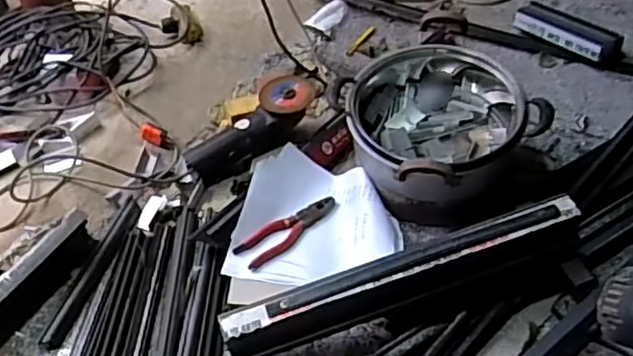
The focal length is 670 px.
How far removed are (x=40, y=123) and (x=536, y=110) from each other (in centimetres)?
88.1

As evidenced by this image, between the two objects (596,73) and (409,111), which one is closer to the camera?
(409,111)

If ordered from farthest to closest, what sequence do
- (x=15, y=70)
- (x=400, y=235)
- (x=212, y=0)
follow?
(x=212, y=0) → (x=15, y=70) → (x=400, y=235)

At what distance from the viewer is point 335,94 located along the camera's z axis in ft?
3.696

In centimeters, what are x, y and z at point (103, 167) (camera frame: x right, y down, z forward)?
(-37.5, -1.8, 117.9)

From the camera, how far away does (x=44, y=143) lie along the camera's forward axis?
3.909ft

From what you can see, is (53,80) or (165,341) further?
(53,80)

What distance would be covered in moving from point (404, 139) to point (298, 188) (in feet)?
0.643

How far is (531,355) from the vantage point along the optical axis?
2.901ft

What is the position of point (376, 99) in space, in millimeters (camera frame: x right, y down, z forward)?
(106, -138, 1186)

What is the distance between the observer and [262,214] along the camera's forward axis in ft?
3.590

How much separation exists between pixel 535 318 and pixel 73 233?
0.729 metres

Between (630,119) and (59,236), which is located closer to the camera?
(59,236)

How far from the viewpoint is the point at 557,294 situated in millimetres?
1007

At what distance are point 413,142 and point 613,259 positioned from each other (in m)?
0.367

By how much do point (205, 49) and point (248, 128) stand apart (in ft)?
1.034

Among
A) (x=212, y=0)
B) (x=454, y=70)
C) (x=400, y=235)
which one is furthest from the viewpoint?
(x=212, y=0)

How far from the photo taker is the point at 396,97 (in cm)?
119.0

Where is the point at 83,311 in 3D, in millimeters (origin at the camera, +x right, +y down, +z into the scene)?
(-353, 203, 1003)

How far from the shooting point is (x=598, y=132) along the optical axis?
127.3 centimetres

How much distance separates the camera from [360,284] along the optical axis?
34.75 inches

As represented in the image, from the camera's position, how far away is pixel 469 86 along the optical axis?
1.178 metres

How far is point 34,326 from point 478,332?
2.143 ft
